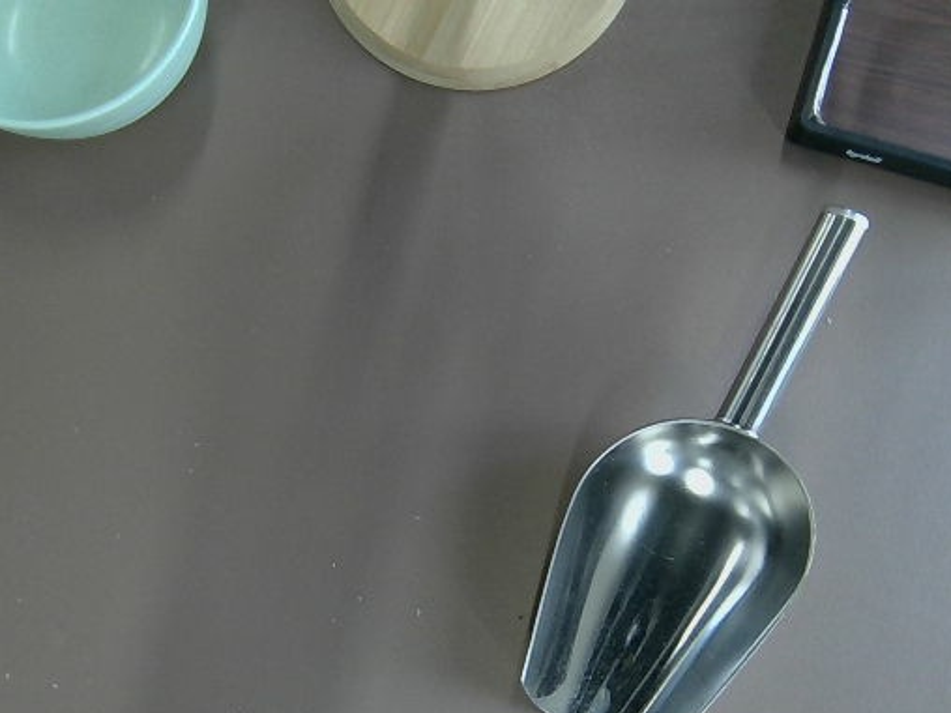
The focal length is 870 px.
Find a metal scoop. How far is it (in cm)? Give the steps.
Pixel: (682, 552)
Opposite edges: (645, 428), (812, 528)
Apparent size = √((812 - 645)² + (528 - 428)²) = 195 px
True size ≈ 7.6 cm
Depth = focal length · true size / apparent size = 870 · 7.6 / 195 = 33.9 cm
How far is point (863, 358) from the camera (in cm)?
38.6
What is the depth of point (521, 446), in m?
0.389
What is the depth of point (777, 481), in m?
0.341
